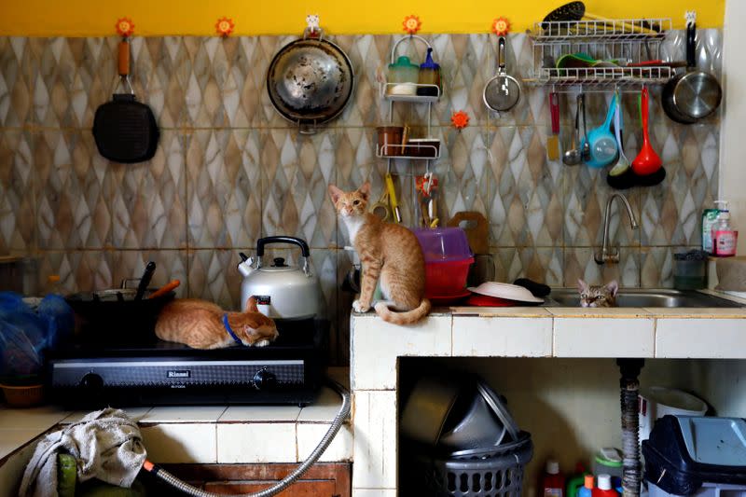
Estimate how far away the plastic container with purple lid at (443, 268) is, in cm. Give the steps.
Opposite edges: (442, 227), (442, 299)
True span ≈ 23.7 cm
Span in pixels = 299 − 227 = 72 px
Focal length ≈ 610 px
Depth = focal length × true span ÷ span in pixels = 610 × 23.7 ÷ 72 = 200.8 cm
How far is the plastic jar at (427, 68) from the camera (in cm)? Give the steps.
Opposite edges: (431, 47), (425, 96)
True span ≈ 18.6 cm
Span in pixels = √((431 − 425)² + (96 − 47)²) = 49 px
Depth = focal length × true span ÷ span in pixels = 610 × 18.6 ÷ 49 = 231.6 cm
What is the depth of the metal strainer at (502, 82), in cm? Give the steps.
Opposite edges: (505, 37), (485, 106)
True span ≈ 27.3 cm
Span in pixels = √((505 − 485)² + (106 − 37)²) = 72 px
Depth = focal length × true span ÷ span in pixels = 610 × 27.3 ÷ 72 = 231.3 cm
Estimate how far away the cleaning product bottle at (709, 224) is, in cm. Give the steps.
Opposite edges: (715, 200), (705, 252)
True span ≈ 19.8 cm
Span in pixels = √((715 − 705)² + (252 − 200)²) = 53 px
Depth = focal length × true span ÷ span in pixels = 610 × 19.8 ÷ 53 = 227.9 cm
